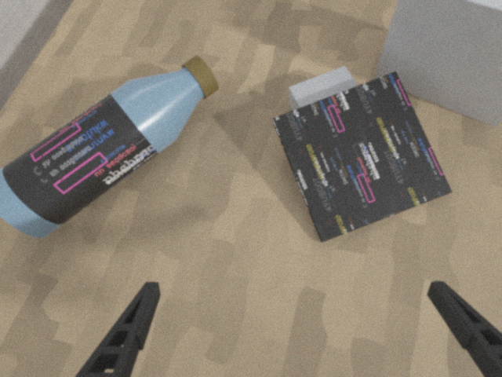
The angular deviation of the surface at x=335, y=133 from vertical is 73 deg.
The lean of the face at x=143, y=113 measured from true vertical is 52 deg.
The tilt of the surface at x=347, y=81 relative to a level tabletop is 0 deg.
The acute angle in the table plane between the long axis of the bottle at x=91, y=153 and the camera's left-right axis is 39 deg.
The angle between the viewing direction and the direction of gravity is 24 deg.
